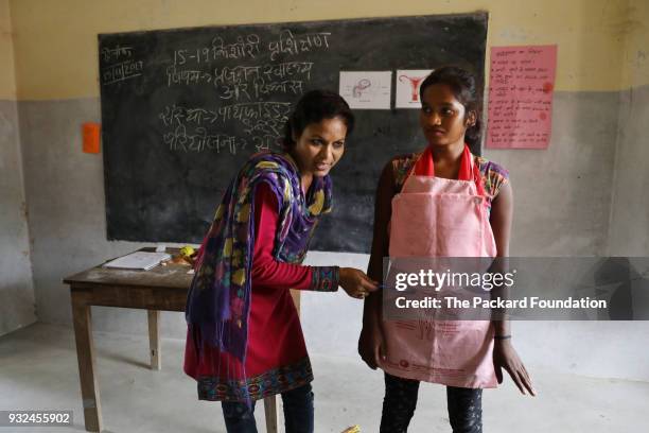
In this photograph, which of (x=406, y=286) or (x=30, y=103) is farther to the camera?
(x=30, y=103)

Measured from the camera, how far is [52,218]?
132 inches

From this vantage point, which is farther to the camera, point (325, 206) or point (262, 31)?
point (262, 31)

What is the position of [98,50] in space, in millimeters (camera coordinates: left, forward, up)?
(1505, 3068, 1103)

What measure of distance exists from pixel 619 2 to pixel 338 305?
2273 mm

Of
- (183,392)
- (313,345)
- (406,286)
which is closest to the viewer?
(406,286)

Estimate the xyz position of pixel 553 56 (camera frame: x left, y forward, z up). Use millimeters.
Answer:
(-1232, 2488, 860)

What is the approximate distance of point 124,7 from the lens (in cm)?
299

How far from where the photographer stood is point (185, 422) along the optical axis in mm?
2201

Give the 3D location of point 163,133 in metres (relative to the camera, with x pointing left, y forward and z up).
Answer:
(1.05, 3.02, 0.55)

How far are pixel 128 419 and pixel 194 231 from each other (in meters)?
1.23

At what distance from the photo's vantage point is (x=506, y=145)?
260 centimetres

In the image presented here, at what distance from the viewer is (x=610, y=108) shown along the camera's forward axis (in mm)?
2473

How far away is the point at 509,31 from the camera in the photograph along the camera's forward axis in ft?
8.25

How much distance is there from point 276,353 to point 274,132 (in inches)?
68.6

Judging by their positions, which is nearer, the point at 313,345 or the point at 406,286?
the point at 406,286

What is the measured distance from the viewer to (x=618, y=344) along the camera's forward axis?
2639mm

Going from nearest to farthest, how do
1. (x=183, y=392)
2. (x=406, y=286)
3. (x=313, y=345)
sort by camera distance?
(x=406, y=286) → (x=183, y=392) → (x=313, y=345)

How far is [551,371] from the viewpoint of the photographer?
8.98ft

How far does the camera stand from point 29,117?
3.28 m

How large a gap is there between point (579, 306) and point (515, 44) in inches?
62.0

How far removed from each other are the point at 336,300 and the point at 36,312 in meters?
2.34

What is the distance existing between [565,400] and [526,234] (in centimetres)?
90
